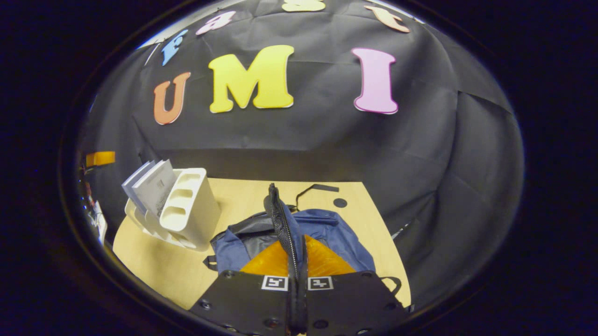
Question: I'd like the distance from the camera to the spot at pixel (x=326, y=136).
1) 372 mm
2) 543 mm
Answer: 2

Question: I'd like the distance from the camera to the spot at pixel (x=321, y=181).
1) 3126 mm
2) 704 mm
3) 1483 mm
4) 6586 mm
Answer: 2

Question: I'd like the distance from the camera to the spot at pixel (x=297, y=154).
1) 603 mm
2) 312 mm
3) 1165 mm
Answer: 1

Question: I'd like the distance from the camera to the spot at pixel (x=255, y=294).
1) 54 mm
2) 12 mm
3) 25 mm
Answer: 1

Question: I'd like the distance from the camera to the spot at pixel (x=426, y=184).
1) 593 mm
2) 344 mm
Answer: 1

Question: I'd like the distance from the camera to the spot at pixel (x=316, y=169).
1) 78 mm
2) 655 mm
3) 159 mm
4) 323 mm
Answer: 2

